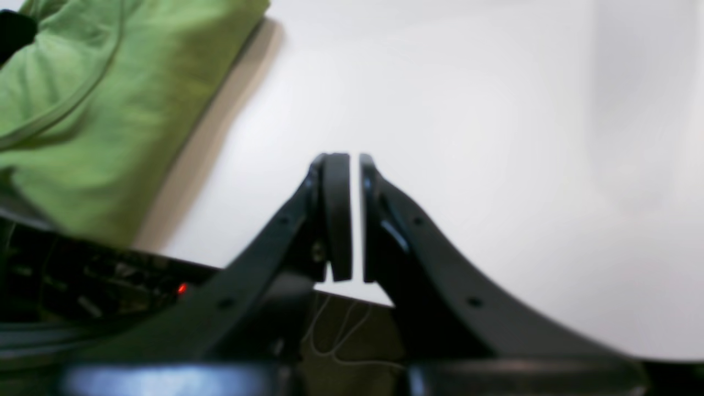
What depth would a depth sensor at the camera report for the point at (526, 64)?
Answer: 22.8 centimetres
What depth would a depth sensor at the camera report for the point at (551, 304)?
Answer: 18.5 centimetres
What depth would a depth sensor at the camera report for the point at (165, 235)?
Answer: 18.8 centimetres
What depth would a depth sensor at the camera report for the point at (233, 46)?
Answer: 21.6 centimetres
What depth would a depth sensor at the camera report for the point at (260, 309)?
Answer: 5.9 centimetres
What depth would a depth sensor at the camera report for the point at (636, 270)?
Answer: 19.2 centimetres
How far would I have to move to get from the point at (48, 280) to the point at (260, 309) in a straight line?
Answer: 113.6 centimetres
